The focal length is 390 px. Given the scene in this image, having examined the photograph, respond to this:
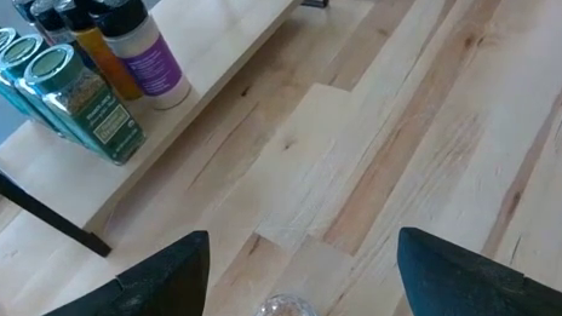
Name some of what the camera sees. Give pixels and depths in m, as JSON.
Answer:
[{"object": "shelf", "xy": [224, 32], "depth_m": 0.459}, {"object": "amber-orange jar", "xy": [97, 49], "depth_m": 0.358}, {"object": "purple label", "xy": [154, 67], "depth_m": 0.366}]

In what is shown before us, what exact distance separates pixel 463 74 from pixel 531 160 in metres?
0.11

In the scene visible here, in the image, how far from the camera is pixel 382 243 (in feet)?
1.01

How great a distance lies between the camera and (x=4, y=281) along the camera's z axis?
0.37 metres

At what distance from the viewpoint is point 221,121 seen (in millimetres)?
434

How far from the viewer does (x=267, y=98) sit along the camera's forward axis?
1.438 ft

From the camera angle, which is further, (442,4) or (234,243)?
(442,4)

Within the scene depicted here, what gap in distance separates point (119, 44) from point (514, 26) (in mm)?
386

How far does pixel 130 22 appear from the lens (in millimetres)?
333

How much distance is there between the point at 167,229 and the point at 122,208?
6.4 centimetres

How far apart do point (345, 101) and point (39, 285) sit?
0.35 metres

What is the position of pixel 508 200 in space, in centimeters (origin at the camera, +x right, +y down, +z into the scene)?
(17.4, 3.3, 30.6)

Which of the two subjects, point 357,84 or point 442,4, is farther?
point 442,4

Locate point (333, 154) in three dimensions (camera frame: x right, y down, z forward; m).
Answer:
(0.049, -0.003, 0.372)

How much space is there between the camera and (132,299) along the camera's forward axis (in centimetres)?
6.4

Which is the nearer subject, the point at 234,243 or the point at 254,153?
the point at 234,243

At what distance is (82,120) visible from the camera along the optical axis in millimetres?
317

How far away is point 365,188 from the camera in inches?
13.41
